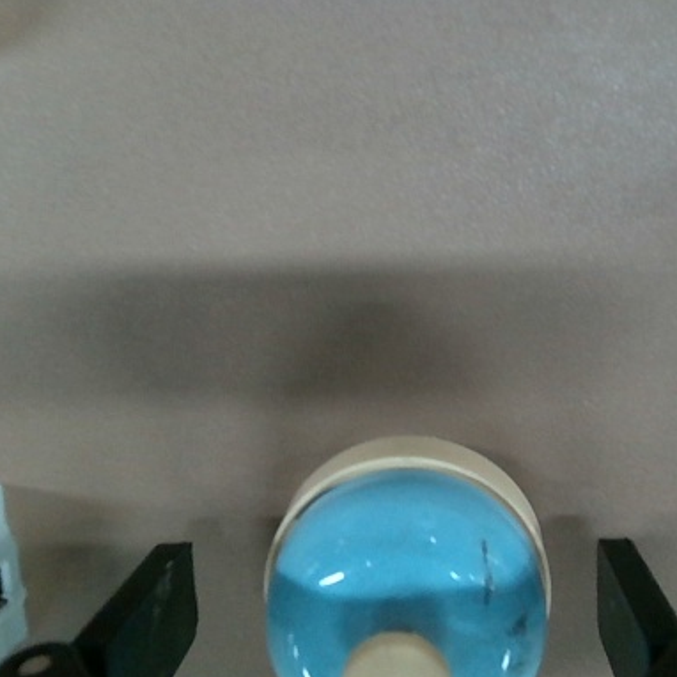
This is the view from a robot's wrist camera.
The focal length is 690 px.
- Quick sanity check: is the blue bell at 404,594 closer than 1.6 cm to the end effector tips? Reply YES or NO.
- NO
